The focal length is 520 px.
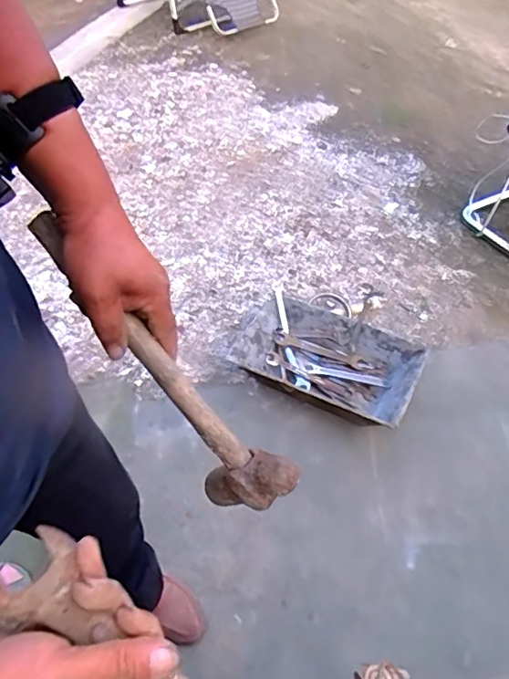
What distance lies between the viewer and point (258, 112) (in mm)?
2584

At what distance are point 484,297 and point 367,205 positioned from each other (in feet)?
1.970

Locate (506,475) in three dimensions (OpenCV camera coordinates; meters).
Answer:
(0.596, 0.322, 1.233)

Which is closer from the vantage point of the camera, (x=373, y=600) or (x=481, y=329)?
(x=373, y=600)

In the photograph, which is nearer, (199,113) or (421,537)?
(421,537)

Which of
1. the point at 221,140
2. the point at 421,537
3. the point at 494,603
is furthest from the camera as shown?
the point at 221,140

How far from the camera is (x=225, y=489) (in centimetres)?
47.3

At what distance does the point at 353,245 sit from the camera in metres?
1.906

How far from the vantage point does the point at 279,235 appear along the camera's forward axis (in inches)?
76.61

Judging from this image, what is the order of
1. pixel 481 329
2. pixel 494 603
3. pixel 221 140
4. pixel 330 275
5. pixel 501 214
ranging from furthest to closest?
pixel 221 140 > pixel 501 214 > pixel 330 275 > pixel 481 329 > pixel 494 603

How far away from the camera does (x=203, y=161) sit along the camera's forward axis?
2.293m

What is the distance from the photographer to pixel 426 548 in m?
1.144

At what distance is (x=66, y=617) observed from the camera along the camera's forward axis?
0.971 feet

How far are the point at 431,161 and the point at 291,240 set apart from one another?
0.811 m

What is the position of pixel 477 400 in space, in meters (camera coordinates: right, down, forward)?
(0.604, 0.164, 1.413)

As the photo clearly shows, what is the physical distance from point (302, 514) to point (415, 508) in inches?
10.33

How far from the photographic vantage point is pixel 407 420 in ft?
4.474

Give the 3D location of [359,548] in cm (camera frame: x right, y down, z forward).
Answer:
(23.5, 46.7, 116.5)

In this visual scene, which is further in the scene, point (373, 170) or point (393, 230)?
point (373, 170)

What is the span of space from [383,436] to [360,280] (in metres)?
0.628

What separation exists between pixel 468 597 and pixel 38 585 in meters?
1.029

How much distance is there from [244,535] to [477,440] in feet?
2.073

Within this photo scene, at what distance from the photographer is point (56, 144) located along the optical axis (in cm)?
38.3
